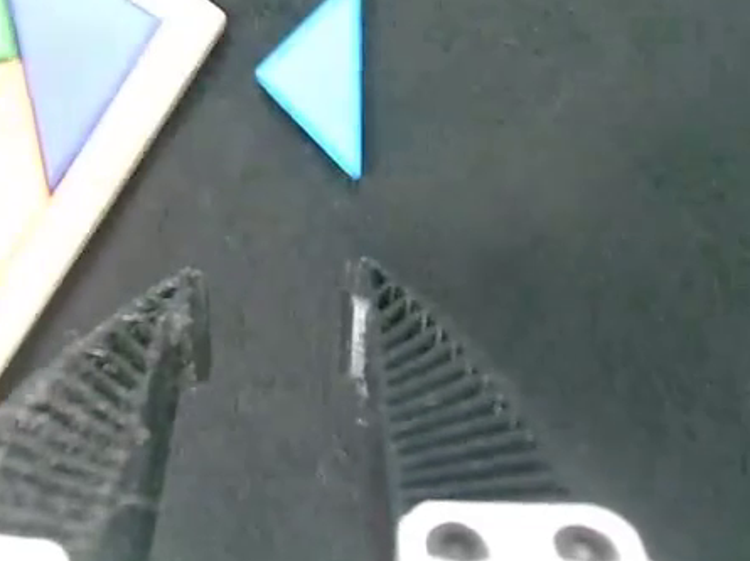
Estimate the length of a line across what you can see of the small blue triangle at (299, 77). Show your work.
Actual span ≈ 2.7 cm
Opposite edges: (255, 77), (364, 77)
Span in the image = 364 - 255 = 109 px
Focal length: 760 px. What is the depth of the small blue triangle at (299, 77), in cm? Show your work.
Distance = focal length · actual span / span in the image = 760 · 2.7 / 109 = 18.8 cm
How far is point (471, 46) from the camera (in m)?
0.197
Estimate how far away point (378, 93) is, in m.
0.195
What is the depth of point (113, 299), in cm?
18.8
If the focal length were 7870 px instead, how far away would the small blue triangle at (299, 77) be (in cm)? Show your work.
Distance = focal length · actual span / span in the image = 7870 · 2.7 / 109 = 194.9 cm
